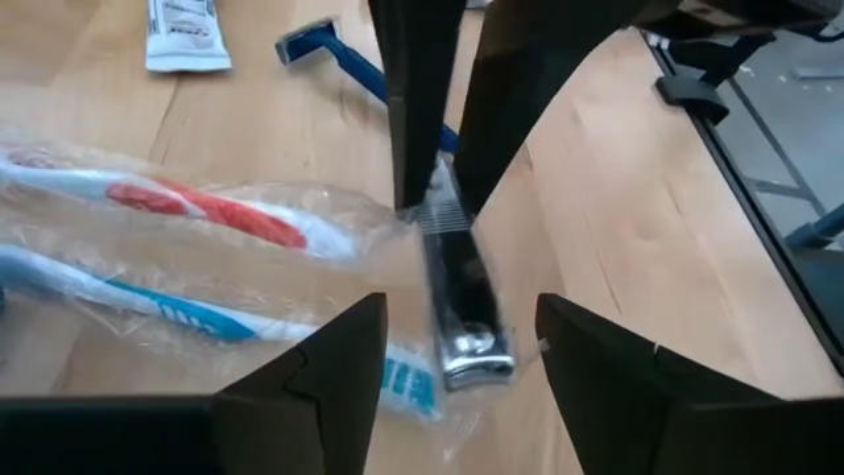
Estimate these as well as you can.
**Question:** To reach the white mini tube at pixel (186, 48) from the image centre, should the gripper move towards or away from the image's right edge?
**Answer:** Away from.

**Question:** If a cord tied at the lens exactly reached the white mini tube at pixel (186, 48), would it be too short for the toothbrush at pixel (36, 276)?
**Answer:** No.

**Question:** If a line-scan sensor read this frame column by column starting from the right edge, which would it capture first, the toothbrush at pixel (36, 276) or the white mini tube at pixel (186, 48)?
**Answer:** The white mini tube.

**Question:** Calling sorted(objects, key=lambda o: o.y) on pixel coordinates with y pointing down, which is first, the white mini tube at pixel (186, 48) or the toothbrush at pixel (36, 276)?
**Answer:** The white mini tube.

